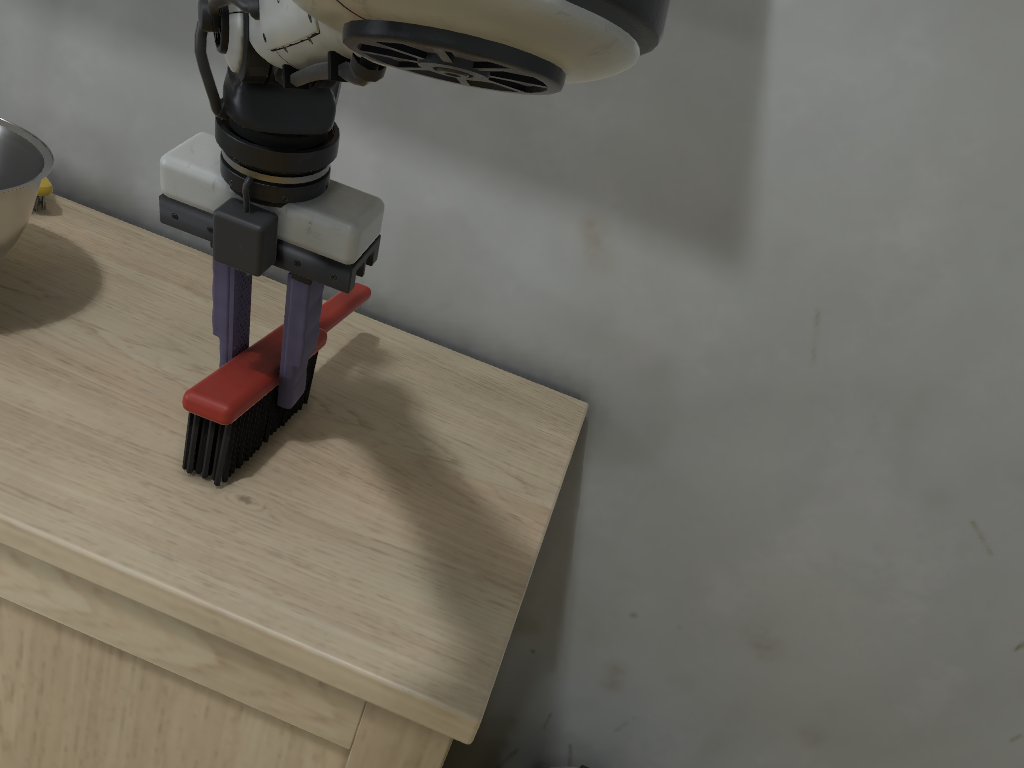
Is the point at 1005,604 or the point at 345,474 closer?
the point at 345,474

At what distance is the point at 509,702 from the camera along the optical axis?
1052 mm

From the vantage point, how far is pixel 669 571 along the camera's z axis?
0.93 meters

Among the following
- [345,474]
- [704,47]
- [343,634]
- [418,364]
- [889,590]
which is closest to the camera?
[343,634]

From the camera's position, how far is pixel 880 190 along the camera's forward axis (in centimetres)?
72.7

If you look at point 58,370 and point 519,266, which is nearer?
point 58,370

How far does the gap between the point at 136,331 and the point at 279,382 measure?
0.20 m

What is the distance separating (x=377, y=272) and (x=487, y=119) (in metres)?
0.20

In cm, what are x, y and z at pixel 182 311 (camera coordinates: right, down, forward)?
(-30.8, -6.8, 75.6)

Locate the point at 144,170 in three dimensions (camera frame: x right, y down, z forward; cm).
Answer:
(-40.0, -23.3, 88.2)

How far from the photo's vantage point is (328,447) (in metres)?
0.64

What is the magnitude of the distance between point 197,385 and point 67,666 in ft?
0.68

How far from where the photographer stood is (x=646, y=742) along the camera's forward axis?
3.367ft

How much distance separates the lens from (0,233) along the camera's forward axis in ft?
1.96

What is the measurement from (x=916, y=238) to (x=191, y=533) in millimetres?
653

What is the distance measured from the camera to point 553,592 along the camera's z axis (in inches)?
38.24

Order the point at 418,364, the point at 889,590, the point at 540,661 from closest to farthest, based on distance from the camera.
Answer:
the point at 418,364 → the point at 889,590 → the point at 540,661

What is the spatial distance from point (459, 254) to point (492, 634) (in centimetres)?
44.0

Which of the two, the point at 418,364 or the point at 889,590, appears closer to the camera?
the point at 418,364

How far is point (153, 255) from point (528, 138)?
16.02 inches

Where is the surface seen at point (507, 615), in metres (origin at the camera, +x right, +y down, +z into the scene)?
(-0.003, 0.152, 0.531)

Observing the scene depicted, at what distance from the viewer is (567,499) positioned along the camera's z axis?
3.015 feet

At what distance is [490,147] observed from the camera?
2.592 ft
